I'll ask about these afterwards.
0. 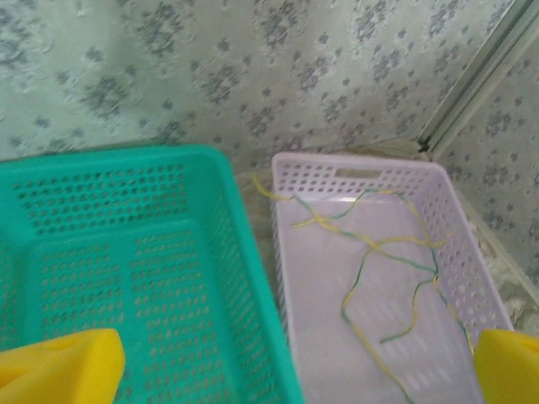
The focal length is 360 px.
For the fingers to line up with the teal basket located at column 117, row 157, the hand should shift 0.19 m to the left.
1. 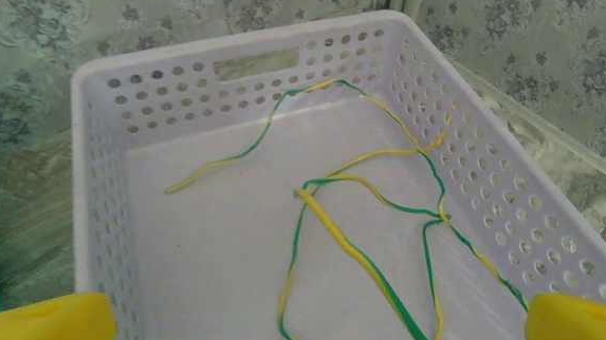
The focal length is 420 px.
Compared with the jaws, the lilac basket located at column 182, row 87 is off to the left.
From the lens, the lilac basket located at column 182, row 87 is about 0.32 m away.
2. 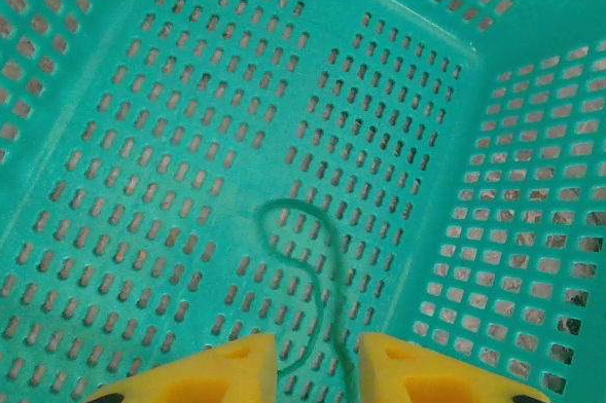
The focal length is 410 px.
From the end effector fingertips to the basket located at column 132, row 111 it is 0.15 m.
